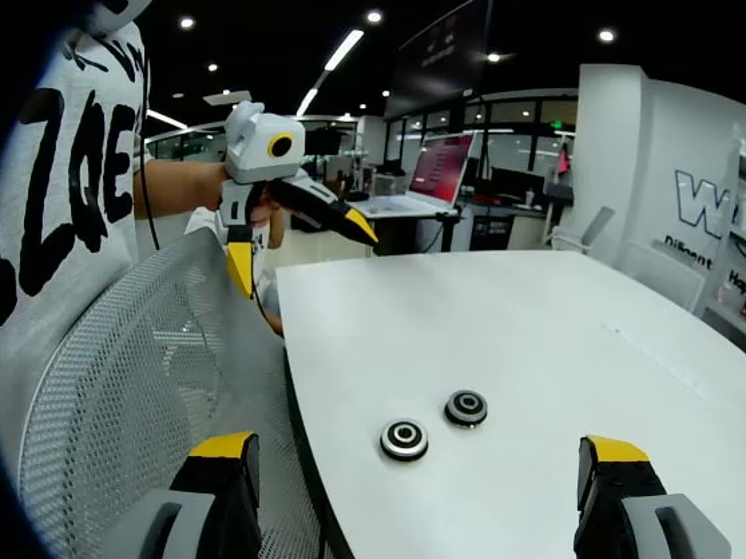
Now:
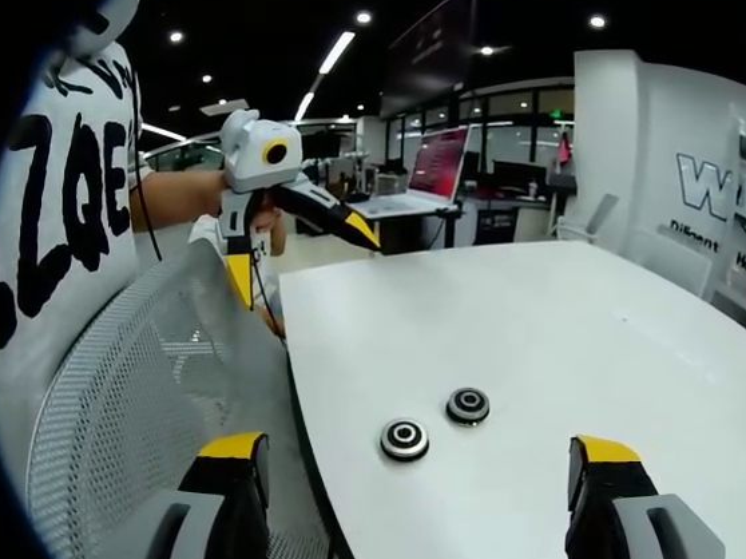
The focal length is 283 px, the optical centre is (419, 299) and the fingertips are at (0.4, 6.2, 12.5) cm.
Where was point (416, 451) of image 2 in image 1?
[416, 451]
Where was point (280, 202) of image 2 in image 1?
[278, 196]
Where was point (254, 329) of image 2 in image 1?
[250, 321]
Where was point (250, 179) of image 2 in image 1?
[253, 171]
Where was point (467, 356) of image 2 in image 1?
[464, 359]
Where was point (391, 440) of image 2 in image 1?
[391, 440]
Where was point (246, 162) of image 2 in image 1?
[251, 153]
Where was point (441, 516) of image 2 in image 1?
[441, 516]
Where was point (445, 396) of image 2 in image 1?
[444, 398]
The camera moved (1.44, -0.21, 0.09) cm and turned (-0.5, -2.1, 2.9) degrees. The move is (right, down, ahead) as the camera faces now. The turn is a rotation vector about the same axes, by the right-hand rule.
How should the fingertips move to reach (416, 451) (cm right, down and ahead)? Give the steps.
In image 1: (416, 451)
Lens distortion: noticeable, but triangulation still works here
Without the rotation = (416, 451) rotated by (0.5, 2.1, -2.9) degrees = (434, 448)
Parallax in x = 434 - 416 = 18 px
Pixels from centre = 434 - 419 = 15 px
Depth = (focal length * move right - pixels from centre * move ahead) / parallax = (283 * 1.44 - 15 * 0.09) / 18 = (407.52 - 1.35) / 18 = 406.17 / 18 = 22.6 cm
Right of the camera: about -0.3 cm
Down from the camera: about 13.5 cm
From the fingertips = (right, down, depth) - fingertips = (-0.3, 13.5, 22.6) - (0.4, 6.2, 12.5) = (-0.7, 7.3, 10.1) cm
Between the fingers? no
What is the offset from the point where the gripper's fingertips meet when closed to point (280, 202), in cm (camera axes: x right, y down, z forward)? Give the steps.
In image 1: (278, 196)
Lens distortion: too large to triangulate
Depth by eye: about 26.2 cm
Right of the camera: about -14.8 cm
Down from the camera: about -10.2 cm
From the fingertips = (right, down, depth) - fingertips = (-14.8, -10.2, 26.2) - (0.4, 6.2, 12.5) = (-15.2, -16.4, 13.7) cm
Between the fingers? no
